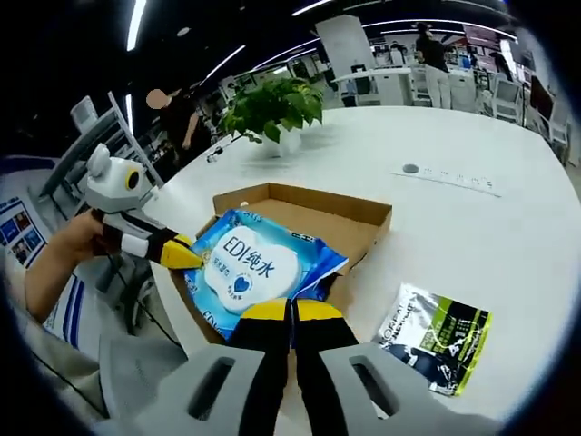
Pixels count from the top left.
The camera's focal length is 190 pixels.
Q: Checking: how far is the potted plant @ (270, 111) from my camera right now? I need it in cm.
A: 54.0 centimeters
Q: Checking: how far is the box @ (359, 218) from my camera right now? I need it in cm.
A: 31.7 centimeters
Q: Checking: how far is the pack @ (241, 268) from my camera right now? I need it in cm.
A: 15.9 centimeters
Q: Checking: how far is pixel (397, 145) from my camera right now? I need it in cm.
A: 47.3 centimeters
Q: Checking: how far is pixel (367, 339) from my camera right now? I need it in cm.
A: 19.1 centimeters
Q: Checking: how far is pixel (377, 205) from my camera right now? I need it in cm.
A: 28.9 centimeters
